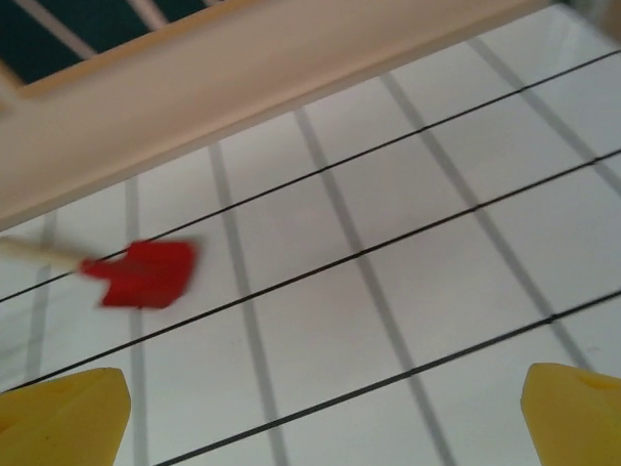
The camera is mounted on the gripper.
Q: Taking depth into account, what's the distance between the point at (457,426) and the red toy shovel at (141,276), in centimetres? Number only.
A: 28.0
Q: What is the direct line distance between the point at (573,156) and the point at (394,322), in centimetres? Number only.
A: 20.1
Q: Where along the depth axis is the red toy shovel at (141,276), counting from the camera, in centimetres? Number only.
A: 36.2
